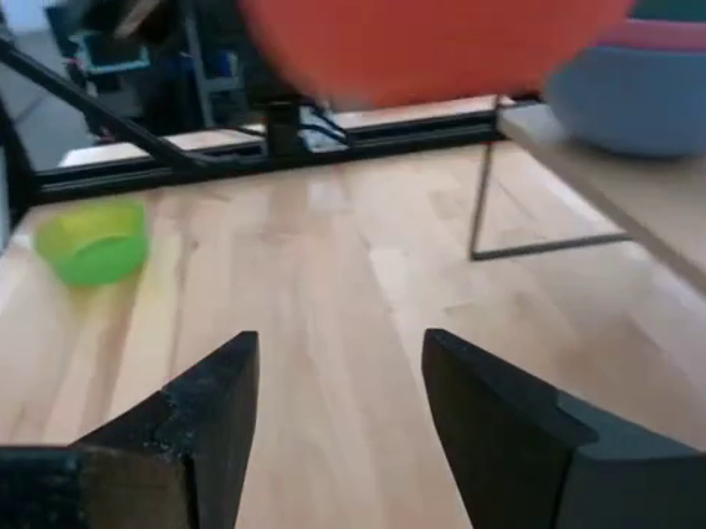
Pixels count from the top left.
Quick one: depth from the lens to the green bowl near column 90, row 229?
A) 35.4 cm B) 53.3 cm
B) 53.3 cm
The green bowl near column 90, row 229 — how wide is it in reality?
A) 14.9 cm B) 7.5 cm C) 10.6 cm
C) 10.6 cm
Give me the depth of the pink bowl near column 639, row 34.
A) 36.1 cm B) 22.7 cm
B) 22.7 cm
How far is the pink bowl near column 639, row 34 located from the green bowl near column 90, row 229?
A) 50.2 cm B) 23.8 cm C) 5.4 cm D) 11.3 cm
A) 50.2 cm
